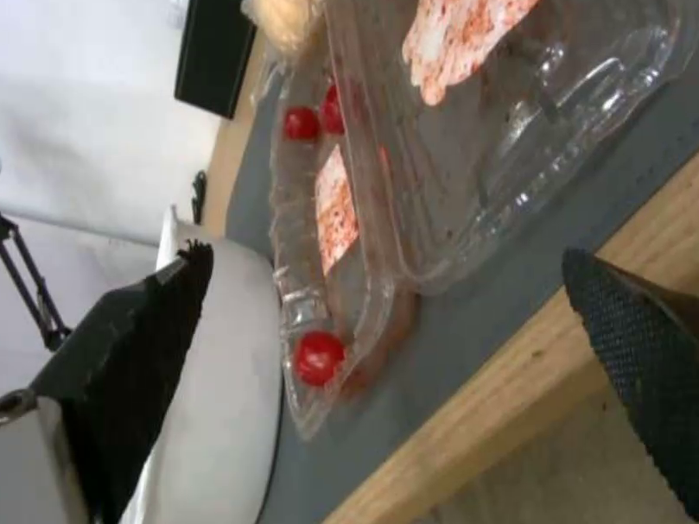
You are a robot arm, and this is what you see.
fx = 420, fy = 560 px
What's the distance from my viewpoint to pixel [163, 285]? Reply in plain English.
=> Roughly 9.9cm from the viewpoint.
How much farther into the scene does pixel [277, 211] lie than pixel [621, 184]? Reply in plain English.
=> Approximately 15.8cm.
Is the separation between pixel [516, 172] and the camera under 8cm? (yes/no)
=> No.
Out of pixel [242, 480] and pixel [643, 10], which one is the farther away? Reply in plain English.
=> Pixel [242, 480], it's more distant.
